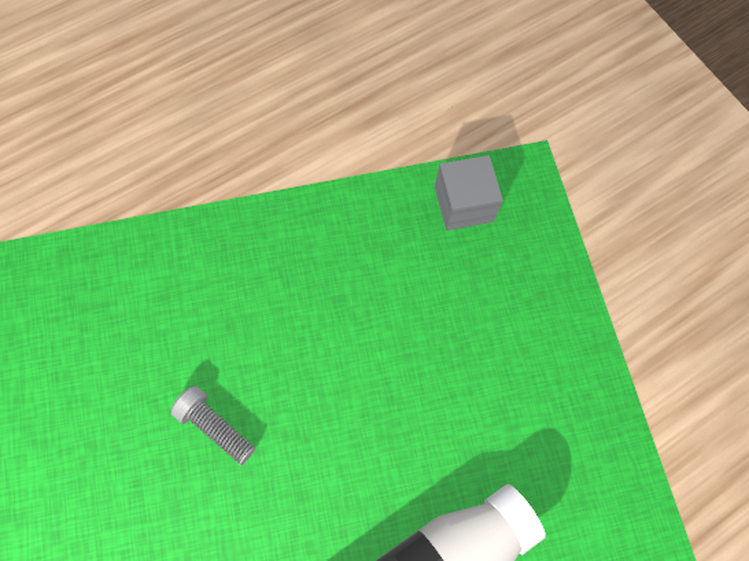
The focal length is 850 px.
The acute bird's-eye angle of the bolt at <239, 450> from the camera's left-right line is 39°.
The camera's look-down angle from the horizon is 70°.
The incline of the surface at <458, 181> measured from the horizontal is 0°.
